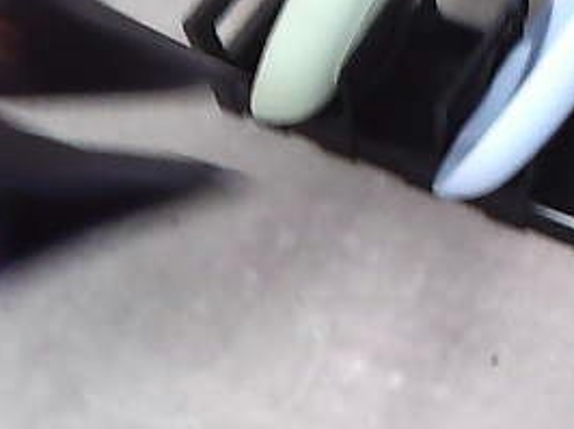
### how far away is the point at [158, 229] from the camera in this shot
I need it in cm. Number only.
60.4

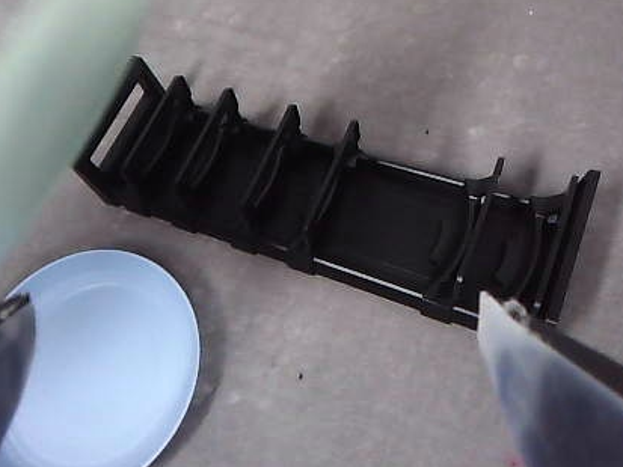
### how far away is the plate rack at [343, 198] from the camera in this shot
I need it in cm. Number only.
58.1

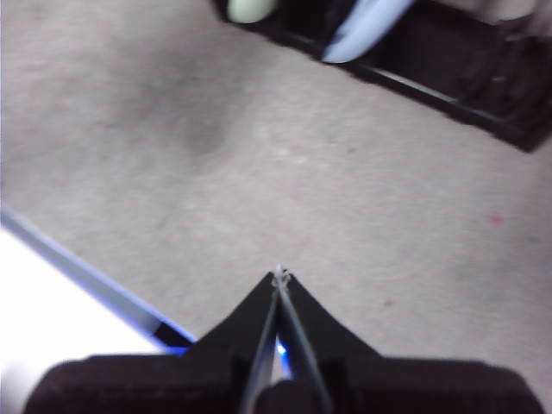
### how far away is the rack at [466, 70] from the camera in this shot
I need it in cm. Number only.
41.8

